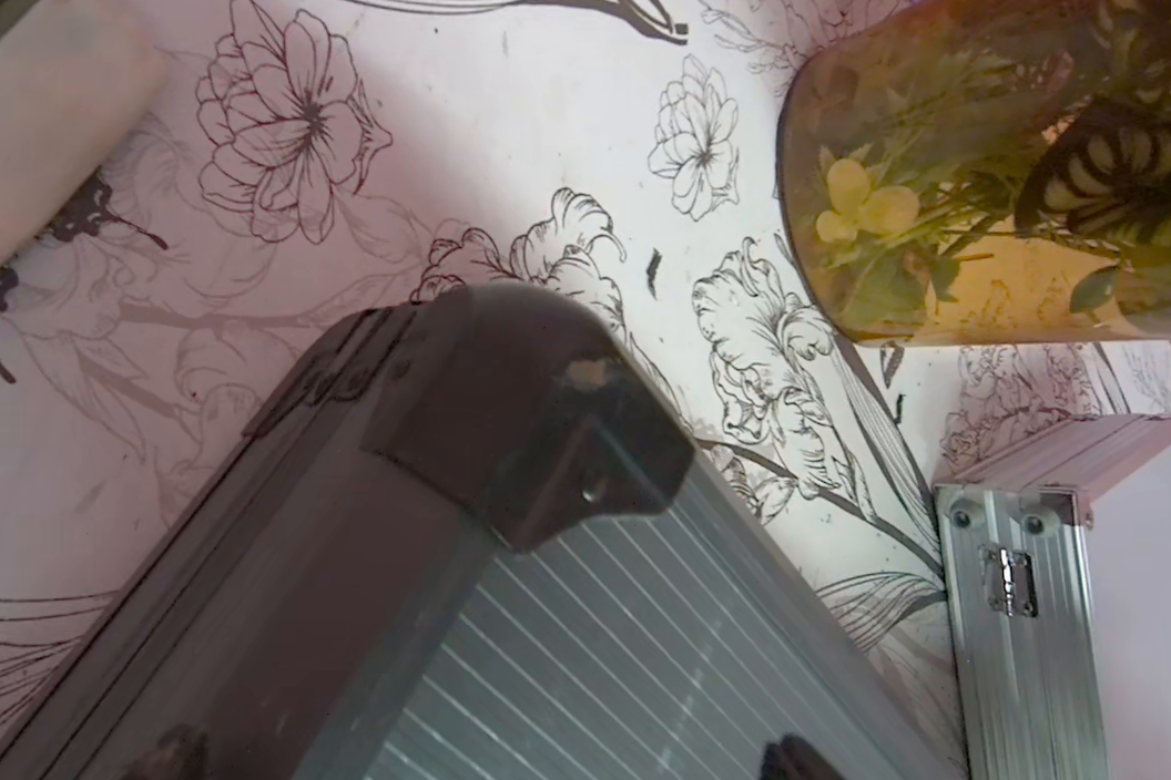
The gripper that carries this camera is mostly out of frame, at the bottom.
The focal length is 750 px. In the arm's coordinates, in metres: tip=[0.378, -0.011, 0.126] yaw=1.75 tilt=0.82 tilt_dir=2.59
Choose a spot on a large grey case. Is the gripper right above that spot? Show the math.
Large grey case: at (1078, 554)
Where the gripper would land: (225, 610)
Offset right in the image ≈ 0.378 m
Offset up in the image ≈ -0.012 m (measured parallel to the ground, though from here the point appears above the landing spot)
Image right, in the arm's axes = (cos(yaw), sin(yaw)) = (cos(1.75), sin(1.75)) = (-0.178, 0.984)
Image up, in the arm's axes = (-sin(yaw), cos(yaw)) = (-0.984, -0.178)
Move = offset right · image right + offset up · image up = 0.378 · (-0.178, 0.984) + (-0.012) · (-0.984, -0.178) = (-0.055, 0.374) m
Target = tip + move = (0.378, -0.011) + (-0.055, 0.374) = (0.323, 0.363) m
Distance to move = √((-0.055)² + 0.374²) = 0.378 m
Lined up (within 0.02 m)? 0.378 ≥ 0.02, so no
